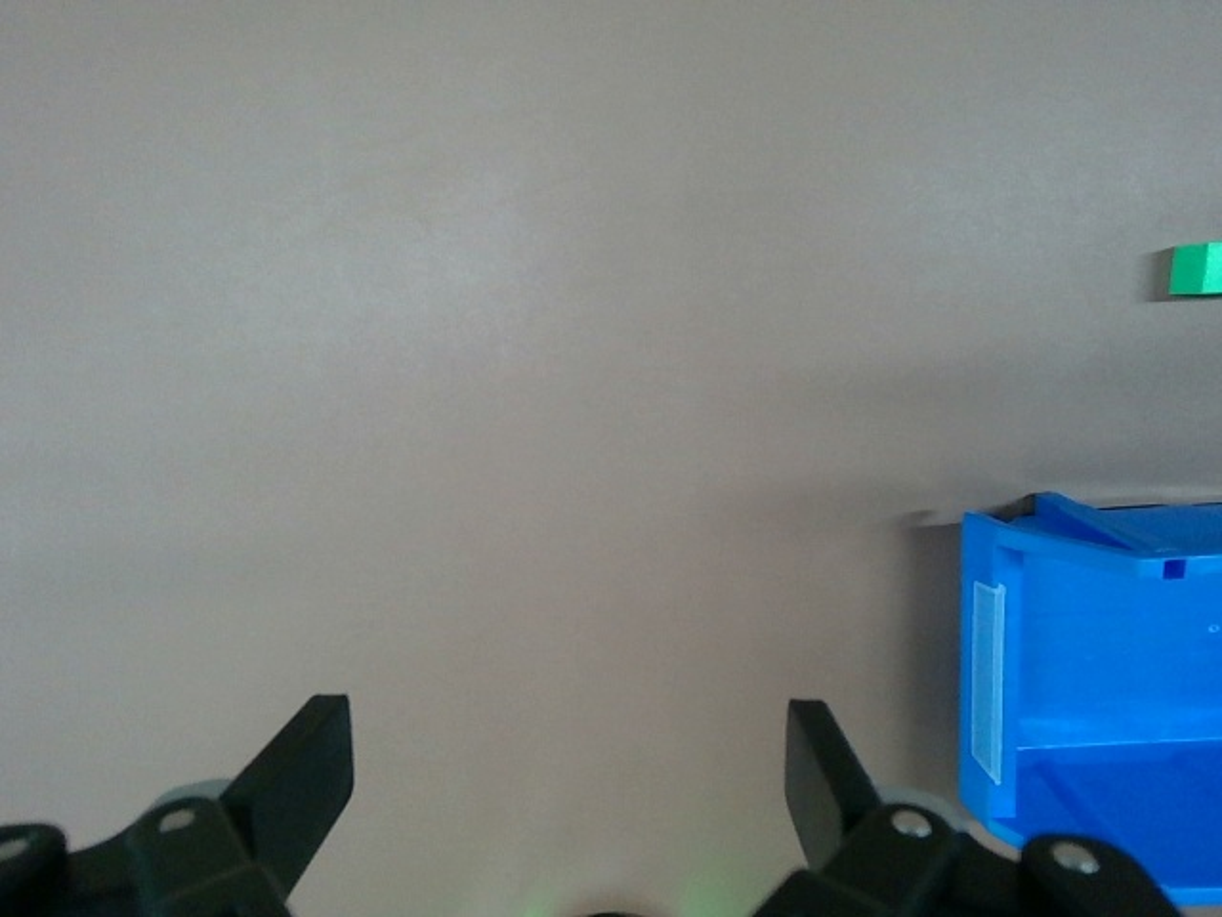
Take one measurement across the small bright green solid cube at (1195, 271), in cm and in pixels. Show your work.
Real size: about 3.5 cm
Opposite edges: (1195, 245), (1195, 295)
Apparent size = 295 - 245 = 50 px
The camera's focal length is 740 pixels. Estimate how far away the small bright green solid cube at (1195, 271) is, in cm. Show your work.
Distance from the camera = focal length * real size / apparent size = 740 * 3.5 / 50 = 51.8 cm
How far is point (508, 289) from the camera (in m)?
0.574
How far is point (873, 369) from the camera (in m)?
0.567
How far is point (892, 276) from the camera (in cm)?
55.2
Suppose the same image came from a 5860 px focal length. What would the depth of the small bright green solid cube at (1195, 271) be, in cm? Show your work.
Distance from the camera = focal length * real size / apparent size = 5860 * 3.5 / 50 = 410.2 cm
